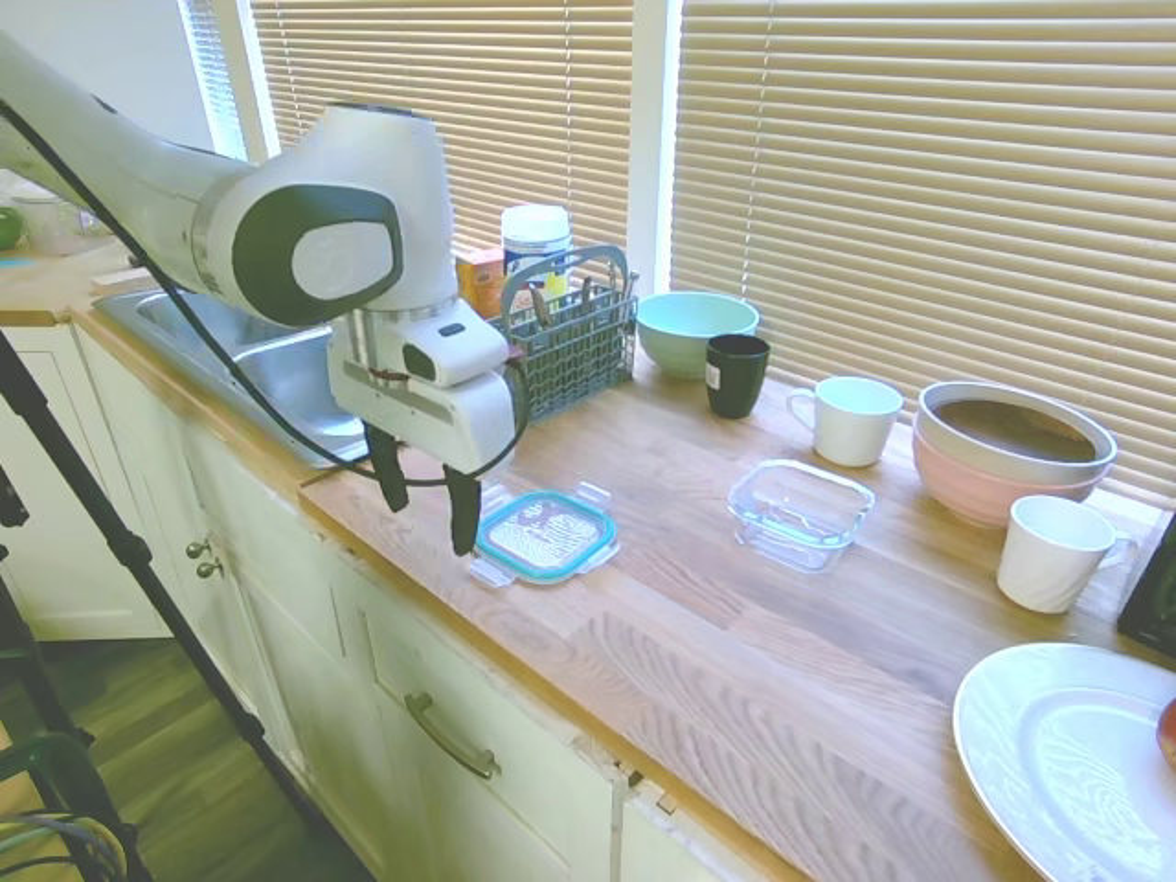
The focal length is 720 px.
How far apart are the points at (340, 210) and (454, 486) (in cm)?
23.9
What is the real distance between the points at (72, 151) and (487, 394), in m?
0.281
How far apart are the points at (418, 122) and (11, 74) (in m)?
0.211
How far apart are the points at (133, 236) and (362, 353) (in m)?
0.159
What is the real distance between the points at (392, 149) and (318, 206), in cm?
7.4
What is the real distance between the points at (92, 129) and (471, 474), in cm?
32.9
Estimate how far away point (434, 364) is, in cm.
50.1
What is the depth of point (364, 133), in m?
0.449
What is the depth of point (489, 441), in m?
0.529
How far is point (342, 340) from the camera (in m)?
0.596
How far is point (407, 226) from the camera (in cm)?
47.1
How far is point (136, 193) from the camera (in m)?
0.447
